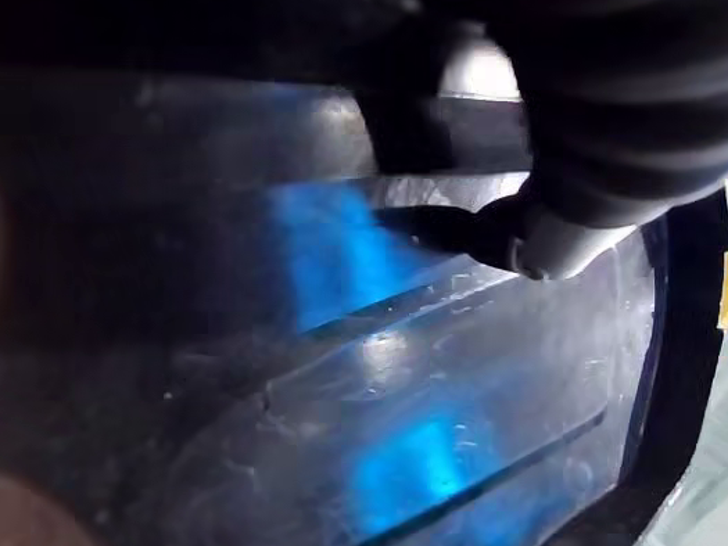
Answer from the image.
- camera-to-spot at pixel (x=510, y=110) distance: 15.2 centimeters.
- closer: the spot at pixel (x=114, y=234) or the spot at pixel (x=395, y=25): The spot at pixel (x=114, y=234).
- true distance the spot at pixel (x=368, y=193) to the spot at pixel (x=510, y=110): 7.8 centimeters.
- the spot at pixel (x=92, y=410) camera depth: 7.7 centimeters.
- the spot at pixel (x=368, y=193) distance from lens: 10.2 centimeters.
- real distance the spot at pixel (x=151, y=69) to the spot at pixel (x=296, y=438): 8.0 centimeters.
- the spot at pixel (x=296, y=438) range from camera: 9.8 centimeters.
